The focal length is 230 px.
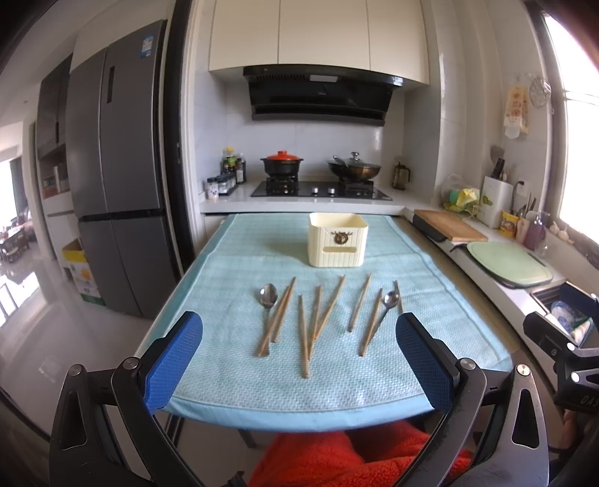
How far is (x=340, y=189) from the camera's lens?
1.333 m

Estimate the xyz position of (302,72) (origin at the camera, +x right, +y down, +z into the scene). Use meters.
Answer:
(0.026, -0.926, 0.966)

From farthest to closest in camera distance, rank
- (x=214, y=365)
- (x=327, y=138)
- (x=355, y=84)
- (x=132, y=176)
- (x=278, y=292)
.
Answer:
(x=327, y=138), (x=355, y=84), (x=132, y=176), (x=278, y=292), (x=214, y=365)

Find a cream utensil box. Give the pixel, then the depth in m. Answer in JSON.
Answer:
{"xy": [337, 239], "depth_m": 0.628}

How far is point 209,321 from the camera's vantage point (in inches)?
18.08

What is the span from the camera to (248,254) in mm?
727

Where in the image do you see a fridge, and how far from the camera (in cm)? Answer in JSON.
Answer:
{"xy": [115, 168], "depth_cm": 90.5}

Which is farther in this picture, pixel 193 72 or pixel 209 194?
pixel 209 194

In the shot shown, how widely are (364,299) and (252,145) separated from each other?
134.5 cm

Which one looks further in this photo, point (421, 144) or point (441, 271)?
point (421, 144)

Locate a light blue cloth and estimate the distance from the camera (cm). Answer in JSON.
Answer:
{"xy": [239, 378], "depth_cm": 33.6}

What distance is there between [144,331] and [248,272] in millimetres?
1226

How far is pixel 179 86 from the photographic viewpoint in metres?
0.744

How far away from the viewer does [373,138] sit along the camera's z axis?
1.455 metres

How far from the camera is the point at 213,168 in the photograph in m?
1.251

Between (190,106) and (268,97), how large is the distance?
0.561 metres

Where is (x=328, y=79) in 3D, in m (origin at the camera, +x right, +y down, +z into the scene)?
(0.177, -0.971, 1.066)

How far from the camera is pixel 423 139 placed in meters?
1.159

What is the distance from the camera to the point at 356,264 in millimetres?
666

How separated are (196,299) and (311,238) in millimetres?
349
